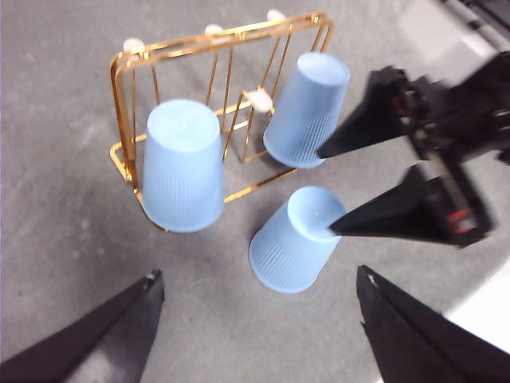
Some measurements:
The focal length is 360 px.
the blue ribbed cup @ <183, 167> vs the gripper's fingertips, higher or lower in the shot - higher
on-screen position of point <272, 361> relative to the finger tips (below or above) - below
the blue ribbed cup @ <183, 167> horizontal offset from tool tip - left by 2.5in
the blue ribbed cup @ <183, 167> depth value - 11.5in
